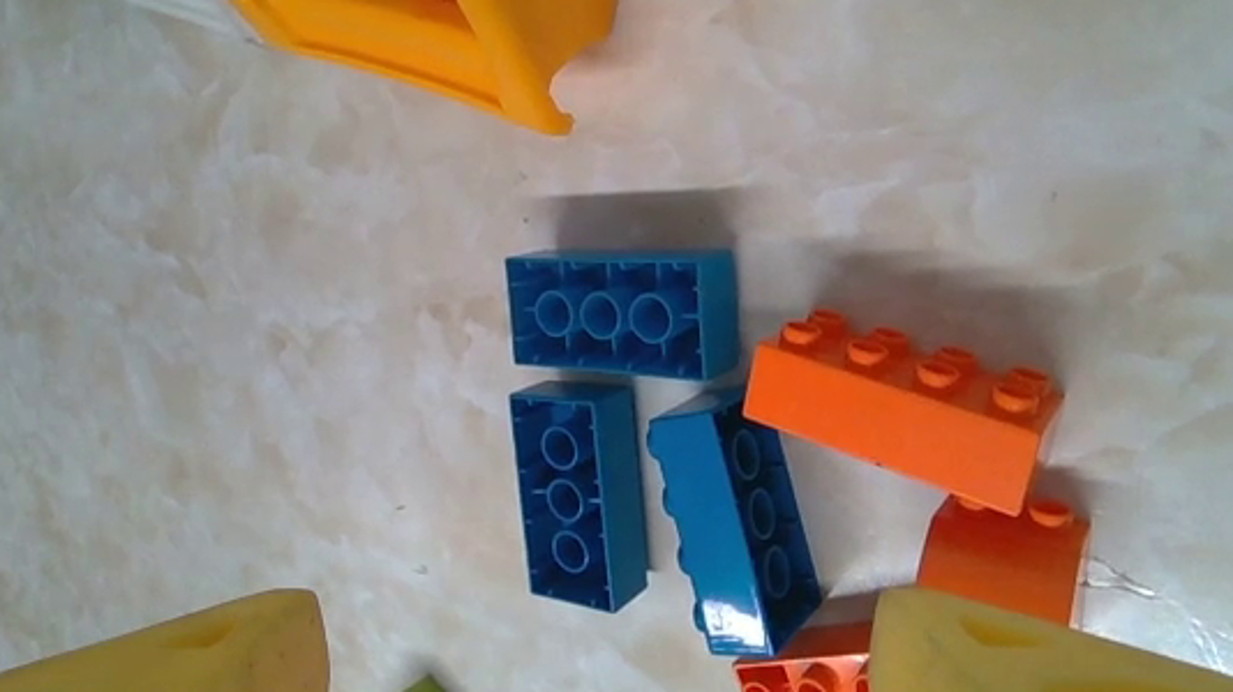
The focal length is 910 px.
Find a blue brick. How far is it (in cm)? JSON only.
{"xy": [652, 314], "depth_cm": 24.4}
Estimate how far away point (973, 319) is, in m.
0.214
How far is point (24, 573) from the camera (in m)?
0.564
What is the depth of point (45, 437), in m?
0.516
